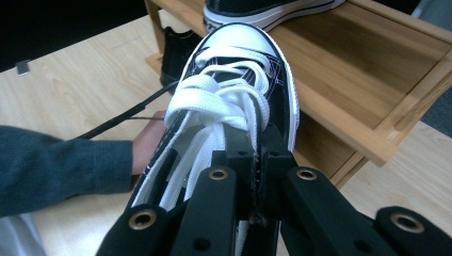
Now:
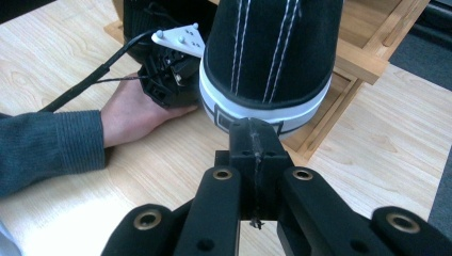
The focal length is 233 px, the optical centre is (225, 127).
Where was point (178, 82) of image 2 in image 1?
hidden
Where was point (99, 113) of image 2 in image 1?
[131, 144]
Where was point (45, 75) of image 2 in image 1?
[90, 97]
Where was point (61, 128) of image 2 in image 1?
[98, 156]
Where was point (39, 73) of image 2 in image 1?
[86, 95]
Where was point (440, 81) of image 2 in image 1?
out of view
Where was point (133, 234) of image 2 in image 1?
on the gripper
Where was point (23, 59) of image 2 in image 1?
[75, 81]
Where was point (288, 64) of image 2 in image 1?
moved
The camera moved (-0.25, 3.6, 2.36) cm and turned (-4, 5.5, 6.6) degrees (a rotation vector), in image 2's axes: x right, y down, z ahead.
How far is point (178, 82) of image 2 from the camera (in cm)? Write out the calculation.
Match in image 1: hidden, so can't triangulate
Depth ≈ 28.4 cm
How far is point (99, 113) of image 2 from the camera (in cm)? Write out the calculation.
Match in image 1: (131, 144)
Lens distortion: small
Corrected for the turn = (131, 144) rotated by (4, -5.5, -6.6) degrees = (106, 141)
Shift in y = 141 − 113 = 28 px
Pixels from centre = 141 − 127 = 14 px
Depth = (focal length × move down − pixels from centre × move ahead) ÷ shift = (233 × 3.6 − 14 × 2.36) ÷ 28 = (838.8 − 33.04) ÷ 28 = 805.76 ÷ 28 = 28.8 cm
